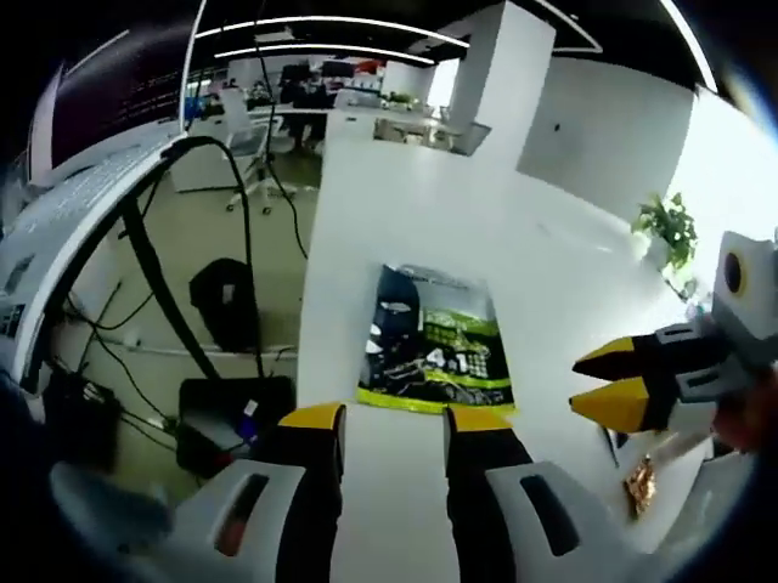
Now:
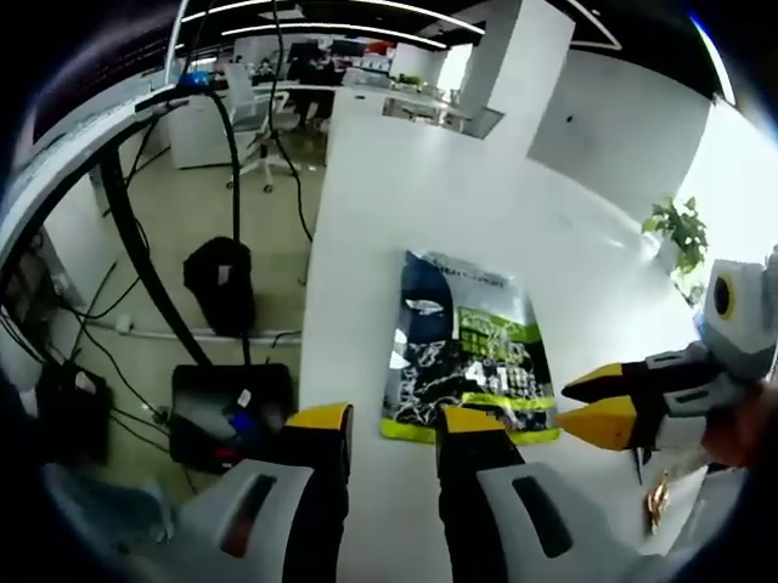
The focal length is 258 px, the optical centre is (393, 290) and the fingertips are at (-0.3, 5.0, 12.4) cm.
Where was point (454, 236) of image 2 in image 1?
[437, 249]
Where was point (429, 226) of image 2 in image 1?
[414, 242]
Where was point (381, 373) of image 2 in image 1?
[361, 370]
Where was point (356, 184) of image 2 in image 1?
[345, 208]
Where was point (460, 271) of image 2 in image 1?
[428, 278]
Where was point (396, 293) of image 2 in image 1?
[374, 301]
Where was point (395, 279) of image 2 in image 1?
[374, 291]
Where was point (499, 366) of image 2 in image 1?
[458, 352]
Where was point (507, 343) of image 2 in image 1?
[467, 334]
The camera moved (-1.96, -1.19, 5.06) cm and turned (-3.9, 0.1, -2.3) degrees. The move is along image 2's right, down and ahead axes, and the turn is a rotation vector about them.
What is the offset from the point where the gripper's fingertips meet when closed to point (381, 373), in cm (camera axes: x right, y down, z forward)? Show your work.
Match in image 1: (361, 370)
Lens distortion: small
With the camera's turn undone = (361, 370) rotated by (3.9, -0.1, 2.3) degrees = (358, 350)
Parallax in x = 358 - 381 = -23 px
Pixels from centre = 358 - 393 = -35 px
Depth = (focal length * move right - pixels from centre * move ahead) / parallax = (258 * (-1.96) - (-35) * 5.06) / (-23) = (-505.68 - (-177.1)) / (-23) = -328.58 / (-23) = 14.3 cm
Right of the camera = (x - centre x) * depth / focal length = (381 - 393) * 14.3 / 258 = -0.7 cm
Down from the camera = (y - centre y) * depth / focal length = (373 - 290) * 14.3 / 258 = 4.6 cm
From the fingertips = (right, down, depth) - fingertips = (-0.7, 4.6, 14.3) - (-0.3, 5.0, 12.4) = (-0.4, -0.4, 1.9) cm
Between the fingers? no
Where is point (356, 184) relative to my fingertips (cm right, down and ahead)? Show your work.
Match in image 1: (345, 208)
Lens distortion: small
With the camera's turn undone = (345, 208) rotated by (3.9, -0.1, 2.3) degrees = (347, 186)
Parallax in x = 347 - 356 = -9 px, too small to triangulate
Depth by eye ≈ 29.3 cm
Right of the camera ≈ -4.5 cm
Down from the camera ≈ -13.0 cm
From the fingertips = (right, down, depth) - fingertips = (-4.5, -13.0, 29.3) - (-0.3, 5.0, 12.4) = (-4.2, -18.0, 16.9) cm
Between the fingers? no
